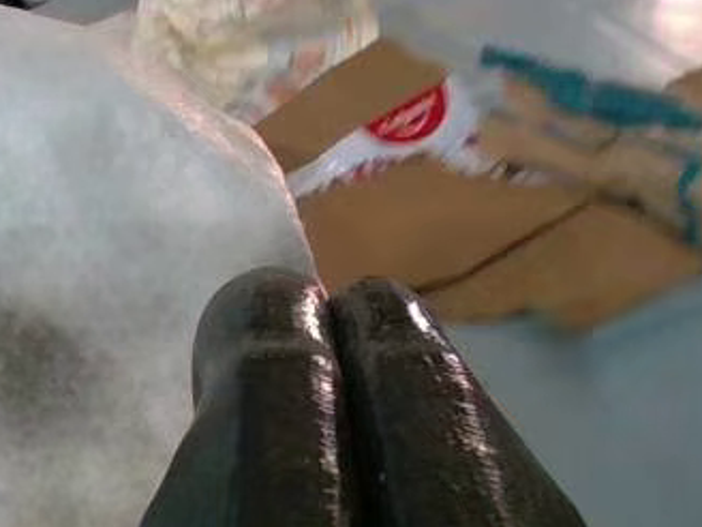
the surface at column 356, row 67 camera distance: 349 millimetres
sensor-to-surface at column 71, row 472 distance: 102 millimetres
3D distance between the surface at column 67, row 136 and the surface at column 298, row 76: 257 millimetres
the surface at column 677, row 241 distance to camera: 257 millimetres
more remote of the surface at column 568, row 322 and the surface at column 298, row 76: The surface at column 298, row 76
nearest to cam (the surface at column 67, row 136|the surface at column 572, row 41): The surface at column 67, row 136
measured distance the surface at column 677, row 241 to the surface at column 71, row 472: 201 millimetres
